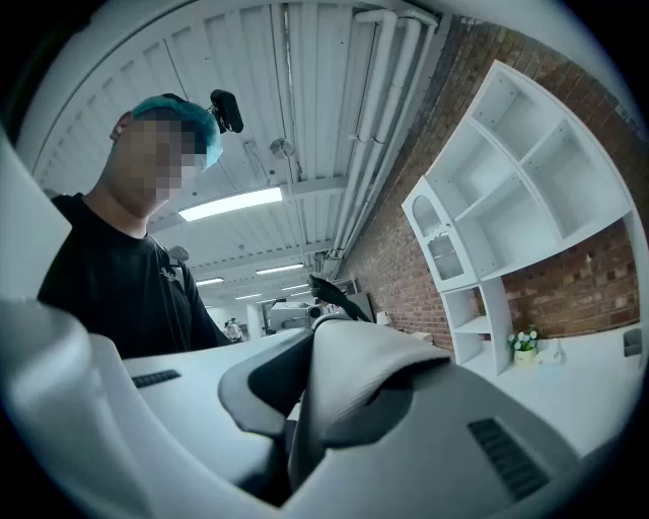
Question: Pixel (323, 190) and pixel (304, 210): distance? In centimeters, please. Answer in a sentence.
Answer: The distance from pixel (323, 190) to pixel (304, 210) is 71.0 cm.

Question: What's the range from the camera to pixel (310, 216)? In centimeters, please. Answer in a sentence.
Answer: Looking through the camera, pixel (310, 216) is about 269.6 cm away.

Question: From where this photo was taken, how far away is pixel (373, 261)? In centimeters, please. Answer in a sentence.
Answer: The range from the camera to pixel (373, 261) is 247.2 cm.

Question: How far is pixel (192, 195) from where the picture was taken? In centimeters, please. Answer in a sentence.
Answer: The camera is separated from pixel (192, 195) by 157.2 cm.

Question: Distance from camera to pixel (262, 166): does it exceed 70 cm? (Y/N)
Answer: Y

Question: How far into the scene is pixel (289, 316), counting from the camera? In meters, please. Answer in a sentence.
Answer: Seen from the camera, pixel (289, 316) lies at a depth of 0.234 m.

